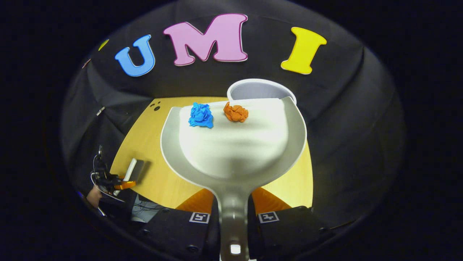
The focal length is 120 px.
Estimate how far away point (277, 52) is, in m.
0.343
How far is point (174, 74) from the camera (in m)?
0.505
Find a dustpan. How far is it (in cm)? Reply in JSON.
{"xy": [235, 148], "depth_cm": 16.6}
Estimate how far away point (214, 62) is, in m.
0.439
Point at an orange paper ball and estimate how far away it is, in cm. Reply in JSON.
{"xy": [236, 112], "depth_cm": 17.9}
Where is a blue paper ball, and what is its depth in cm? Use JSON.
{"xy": [200, 115], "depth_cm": 18.3}
